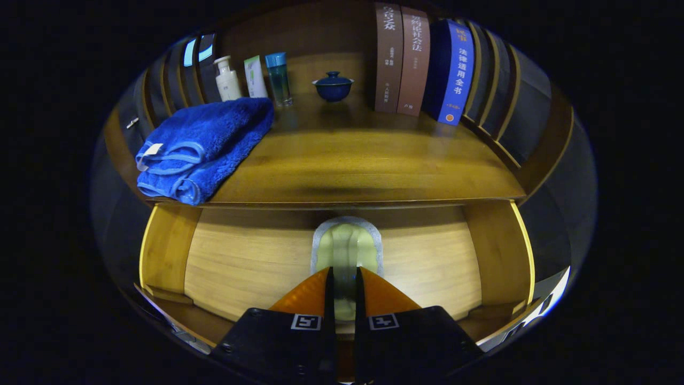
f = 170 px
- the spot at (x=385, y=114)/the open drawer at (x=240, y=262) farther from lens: the spot at (x=385, y=114)
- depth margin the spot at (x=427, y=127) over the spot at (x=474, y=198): 87 millimeters
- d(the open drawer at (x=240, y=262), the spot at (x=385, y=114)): 350 millimeters
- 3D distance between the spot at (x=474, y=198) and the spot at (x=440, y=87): 207 millimeters
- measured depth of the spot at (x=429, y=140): 200 millimeters
